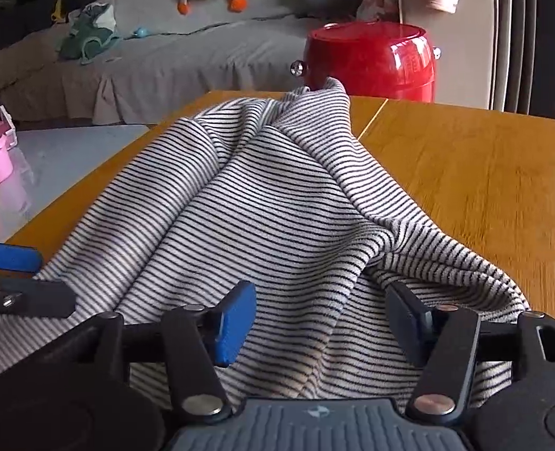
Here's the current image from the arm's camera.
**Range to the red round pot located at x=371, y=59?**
Around 59.7 centimeters.

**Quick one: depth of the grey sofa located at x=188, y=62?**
Around 116.4 centimeters.

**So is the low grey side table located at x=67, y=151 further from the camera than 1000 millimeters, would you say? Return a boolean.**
False

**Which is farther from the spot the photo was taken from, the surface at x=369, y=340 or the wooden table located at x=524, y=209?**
The wooden table located at x=524, y=209.

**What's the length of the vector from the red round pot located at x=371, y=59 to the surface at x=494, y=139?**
Around 33.6 centimeters.

